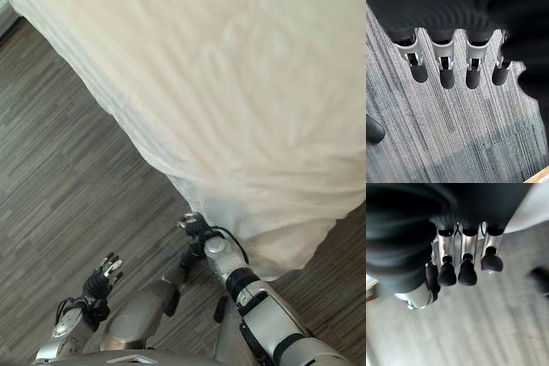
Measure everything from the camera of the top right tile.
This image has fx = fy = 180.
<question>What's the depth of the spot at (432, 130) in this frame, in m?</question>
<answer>The spot at (432, 130) sits about 0.613 meters away.</answer>
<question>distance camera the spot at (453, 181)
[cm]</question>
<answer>Roughly 61.7 centimeters from the viewpoint.</answer>
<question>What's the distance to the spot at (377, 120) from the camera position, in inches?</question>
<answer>Depth: 22.1 inches.</answer>
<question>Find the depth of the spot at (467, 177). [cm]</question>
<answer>The spot at (467, 177) sits about 63.7 centimeters away.</answer>
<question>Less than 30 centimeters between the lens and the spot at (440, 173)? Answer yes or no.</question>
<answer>No</answer>
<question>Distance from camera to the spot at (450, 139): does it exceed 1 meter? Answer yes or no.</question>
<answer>No</answer>
